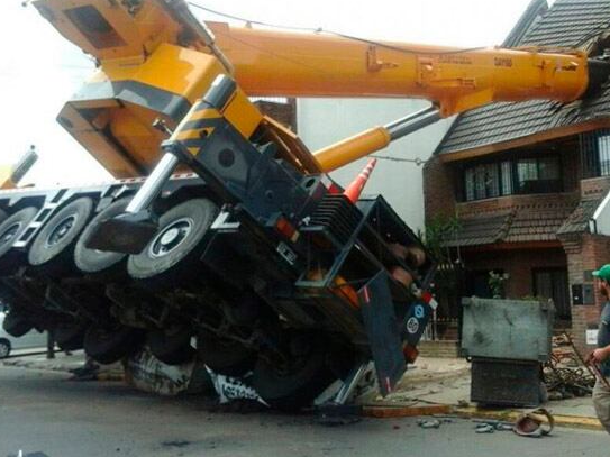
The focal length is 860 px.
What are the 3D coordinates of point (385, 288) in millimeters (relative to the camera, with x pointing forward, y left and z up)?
(9009, -845, -622)

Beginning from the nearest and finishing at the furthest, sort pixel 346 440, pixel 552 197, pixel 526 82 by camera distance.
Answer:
1. pixel 346 440
2. pixel 526 82
3. pixel 552 197

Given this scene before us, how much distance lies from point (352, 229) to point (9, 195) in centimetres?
611

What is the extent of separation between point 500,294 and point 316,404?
8809 millimetres

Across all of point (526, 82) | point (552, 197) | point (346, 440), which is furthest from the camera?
point (552, 197)

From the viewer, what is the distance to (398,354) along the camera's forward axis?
360 inches

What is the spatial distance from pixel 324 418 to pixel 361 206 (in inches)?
95.0

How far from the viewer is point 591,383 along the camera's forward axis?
10943mm

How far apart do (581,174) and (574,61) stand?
2520 mm

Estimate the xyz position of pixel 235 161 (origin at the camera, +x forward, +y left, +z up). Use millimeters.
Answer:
(8409, 674, 654)

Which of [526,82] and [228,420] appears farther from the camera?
[526,82]

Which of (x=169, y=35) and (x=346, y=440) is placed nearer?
(x=346, y=440)

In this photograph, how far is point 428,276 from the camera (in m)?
9.88

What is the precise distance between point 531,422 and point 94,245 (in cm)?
462

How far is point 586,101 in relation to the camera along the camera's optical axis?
57.0 feet

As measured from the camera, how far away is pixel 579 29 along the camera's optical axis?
19.6 m

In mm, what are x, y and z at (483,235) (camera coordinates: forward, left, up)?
(18851, -3919, -148)

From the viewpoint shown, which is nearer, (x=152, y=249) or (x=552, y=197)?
(x=152, y=249)

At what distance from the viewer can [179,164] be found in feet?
26.5

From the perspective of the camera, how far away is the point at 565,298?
18050mm

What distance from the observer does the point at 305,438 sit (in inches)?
341

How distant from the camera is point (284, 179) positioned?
8.75 meters

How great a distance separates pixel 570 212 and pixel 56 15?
12.0 meters
